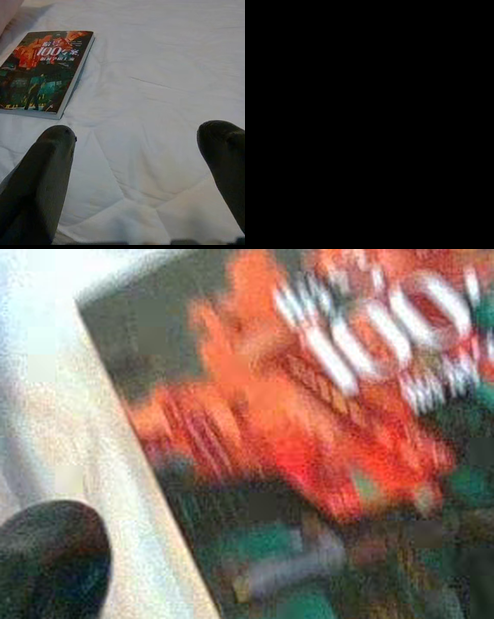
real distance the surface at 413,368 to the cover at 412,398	0.9 cm
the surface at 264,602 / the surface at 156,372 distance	7.6 cm
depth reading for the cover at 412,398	17.3 cm
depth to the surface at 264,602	15.4 cm
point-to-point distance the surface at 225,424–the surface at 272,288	4.8 cm
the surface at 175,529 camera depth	17.8 cm
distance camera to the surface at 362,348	18.5 cm
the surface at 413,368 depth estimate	17.8 cm
